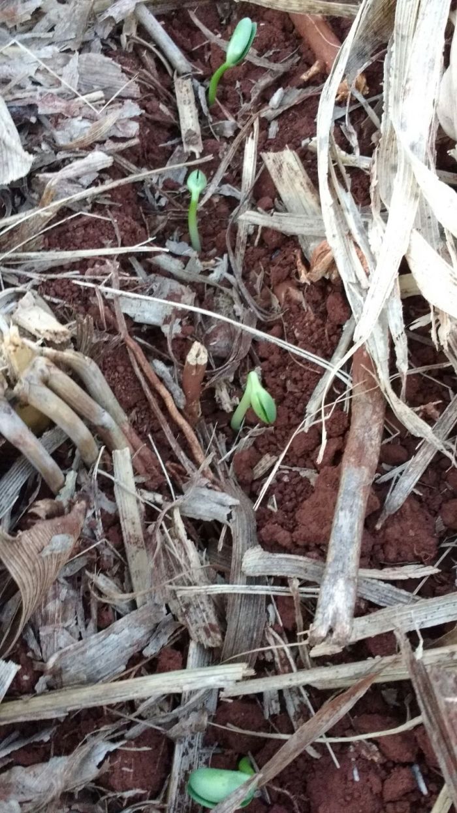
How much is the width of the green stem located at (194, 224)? 0.005 m
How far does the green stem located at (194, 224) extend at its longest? 0.031 m
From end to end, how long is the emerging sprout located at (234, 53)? 0.048 m
